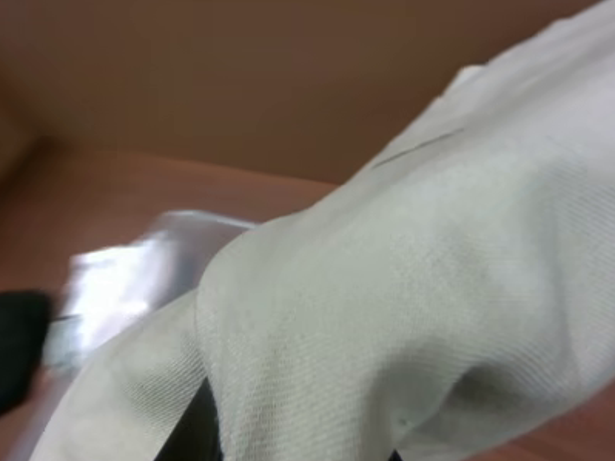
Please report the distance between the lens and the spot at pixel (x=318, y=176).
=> I'd estimate 65.9 cm.
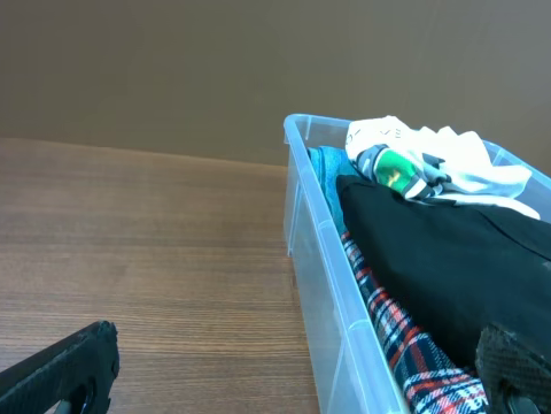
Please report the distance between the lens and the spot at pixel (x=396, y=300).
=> I'd estimate 24.7 cm.
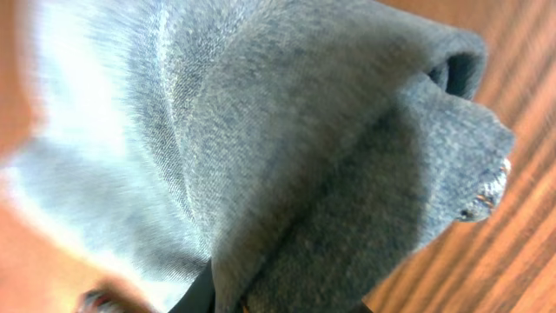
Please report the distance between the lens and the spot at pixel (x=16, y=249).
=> I'd estimate 32.0 cm.
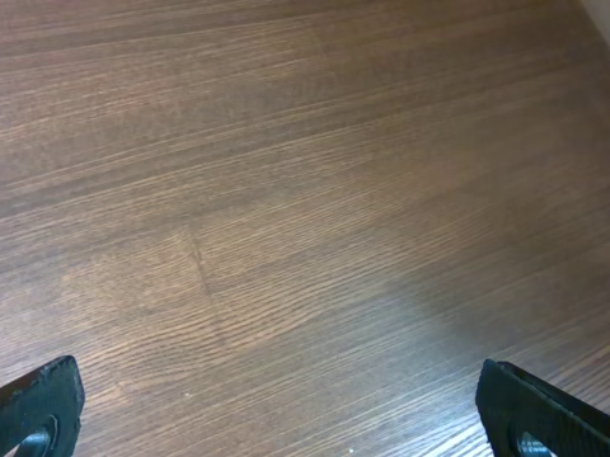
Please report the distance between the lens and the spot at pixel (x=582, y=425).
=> I'd estimate 6.6 cm.
